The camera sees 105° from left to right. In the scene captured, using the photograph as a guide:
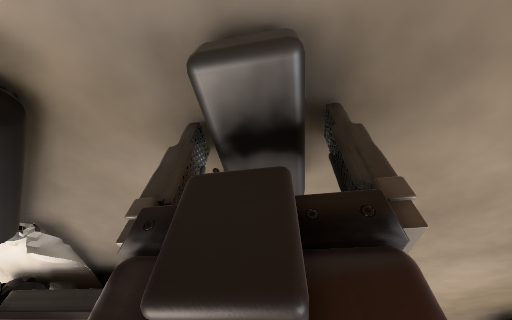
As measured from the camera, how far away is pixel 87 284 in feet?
1.498

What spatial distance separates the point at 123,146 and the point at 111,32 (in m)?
0.091

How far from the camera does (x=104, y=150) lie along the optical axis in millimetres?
177

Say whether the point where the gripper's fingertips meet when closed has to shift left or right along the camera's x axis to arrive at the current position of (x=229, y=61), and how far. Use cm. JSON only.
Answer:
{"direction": "left", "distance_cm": 1.7}

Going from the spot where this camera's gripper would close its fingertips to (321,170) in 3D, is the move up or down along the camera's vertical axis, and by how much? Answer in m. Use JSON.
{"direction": "down", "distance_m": 0.035}

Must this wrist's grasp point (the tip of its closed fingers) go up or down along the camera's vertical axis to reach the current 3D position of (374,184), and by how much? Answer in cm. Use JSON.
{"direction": "down", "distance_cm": 3.5}

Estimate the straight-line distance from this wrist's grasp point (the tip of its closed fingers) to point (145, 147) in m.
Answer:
0.104

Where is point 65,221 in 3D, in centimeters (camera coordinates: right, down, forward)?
(-25.6, 8.3, 26.6)

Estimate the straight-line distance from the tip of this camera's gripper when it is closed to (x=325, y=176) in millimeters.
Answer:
81

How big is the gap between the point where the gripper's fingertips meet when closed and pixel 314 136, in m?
0.043

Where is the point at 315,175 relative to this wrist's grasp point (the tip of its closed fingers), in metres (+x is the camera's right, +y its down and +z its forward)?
(0.052, 0.040, 0.034)

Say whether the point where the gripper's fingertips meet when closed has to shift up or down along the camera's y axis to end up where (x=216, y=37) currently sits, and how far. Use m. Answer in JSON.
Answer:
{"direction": "up", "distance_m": 0.047}

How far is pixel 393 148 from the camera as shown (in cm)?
16.5

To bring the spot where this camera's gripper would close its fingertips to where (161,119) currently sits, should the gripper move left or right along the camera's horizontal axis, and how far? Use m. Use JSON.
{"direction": "left", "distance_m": 0.079}

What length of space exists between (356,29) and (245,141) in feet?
0.290

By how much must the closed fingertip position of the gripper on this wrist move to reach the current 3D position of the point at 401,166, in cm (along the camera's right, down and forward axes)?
(12.6, 3.1, 2.2)

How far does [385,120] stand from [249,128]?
0.349 ft

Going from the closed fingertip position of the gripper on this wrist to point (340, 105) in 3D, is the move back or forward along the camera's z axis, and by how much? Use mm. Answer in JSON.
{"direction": "back", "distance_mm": 22}

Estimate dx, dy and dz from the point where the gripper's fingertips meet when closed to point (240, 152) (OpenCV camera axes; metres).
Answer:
(-0.015, 0.020, -0.029)

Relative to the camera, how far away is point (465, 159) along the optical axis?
0.170 m
